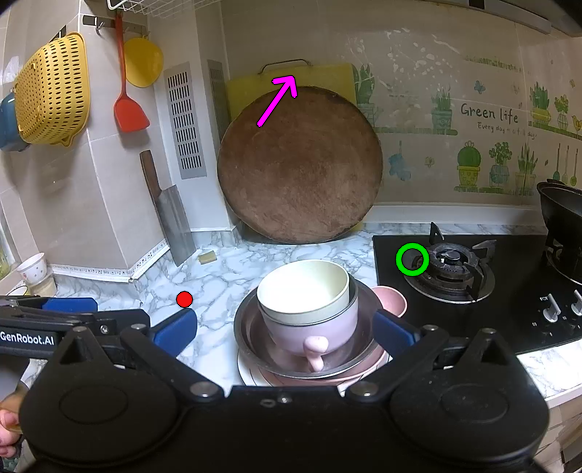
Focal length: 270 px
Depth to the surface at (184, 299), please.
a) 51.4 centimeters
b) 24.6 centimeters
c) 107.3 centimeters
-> a
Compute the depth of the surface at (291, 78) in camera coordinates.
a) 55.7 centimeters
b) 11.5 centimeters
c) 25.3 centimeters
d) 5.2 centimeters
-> a
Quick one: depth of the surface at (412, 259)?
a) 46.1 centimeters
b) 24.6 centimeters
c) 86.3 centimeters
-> a
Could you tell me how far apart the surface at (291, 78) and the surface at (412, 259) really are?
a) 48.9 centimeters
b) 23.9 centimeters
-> a
